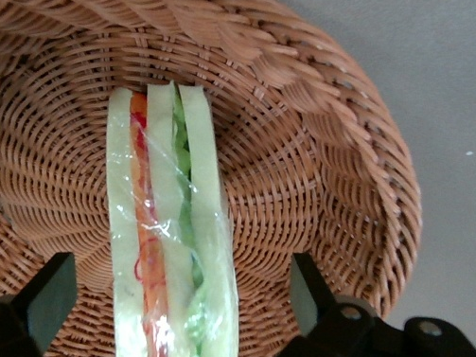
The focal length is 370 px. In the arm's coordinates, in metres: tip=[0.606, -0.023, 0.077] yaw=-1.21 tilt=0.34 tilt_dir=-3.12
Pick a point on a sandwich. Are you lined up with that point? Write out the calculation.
Sandwich: pixel (165, 221)
Where the gripper would land: (186, 258)
Gap right in the picture ≈ -0.009 m
Gap up in the picture ≈ 0.018 m
Picture right, in the arm's axes = (cos(yaw), sin(yaw)) = (cos(-1.21), sin(-1.21)) = (0.353, -0.936)
Picture up, in the arm's axes = (-sin(yaw), cos(yaw)) = (0.936, 0.353)
Move = gap right * picture right + gap up * picture up = -0.009 * (0.353, -0.936) + 0.018 * (0.936, 0.353) = (0.014, 0.015) m
Goal = tip + move = (0.606, -0.023) + (0.014, 0.015) = (0.620, -0.008) m
Length of the move = sqrt(0.014^2 + 0.015^2) = 0.021 m
Lined up (within 0.02 m)? 0.021 >= 0.02, so no
